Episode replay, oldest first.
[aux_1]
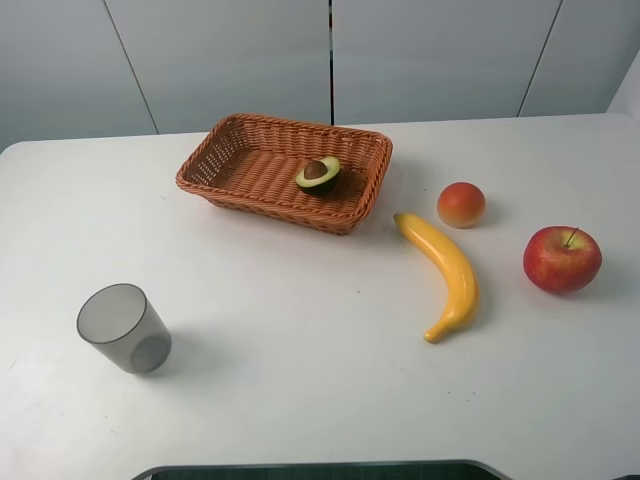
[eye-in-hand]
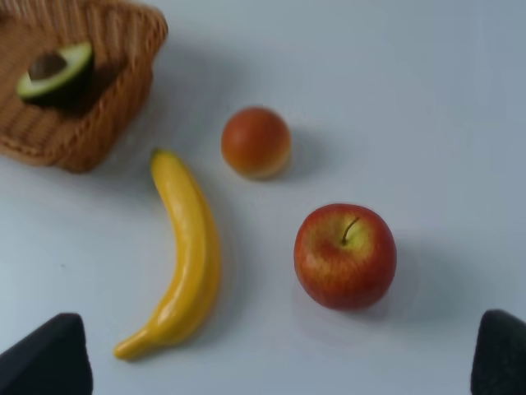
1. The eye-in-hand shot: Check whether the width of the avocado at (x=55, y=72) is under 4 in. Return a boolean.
true
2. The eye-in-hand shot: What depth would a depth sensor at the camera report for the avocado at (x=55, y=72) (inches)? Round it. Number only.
19
